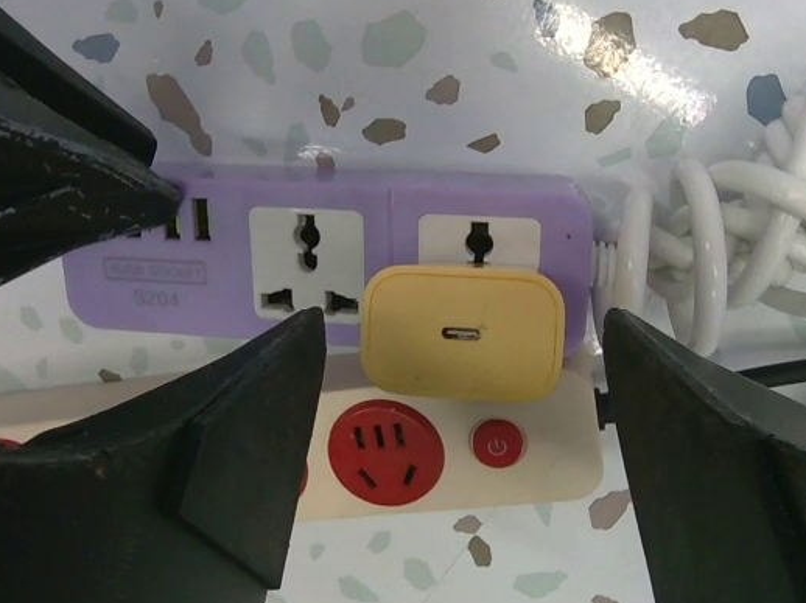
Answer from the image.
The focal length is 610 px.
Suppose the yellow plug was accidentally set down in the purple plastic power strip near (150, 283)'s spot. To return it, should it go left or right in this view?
right
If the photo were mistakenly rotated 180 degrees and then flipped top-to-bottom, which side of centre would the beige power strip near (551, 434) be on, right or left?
left
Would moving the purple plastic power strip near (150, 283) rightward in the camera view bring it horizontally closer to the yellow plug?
yes
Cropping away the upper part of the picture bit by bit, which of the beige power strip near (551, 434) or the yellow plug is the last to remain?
the beige power strip
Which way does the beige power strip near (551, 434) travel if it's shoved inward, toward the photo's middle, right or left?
left
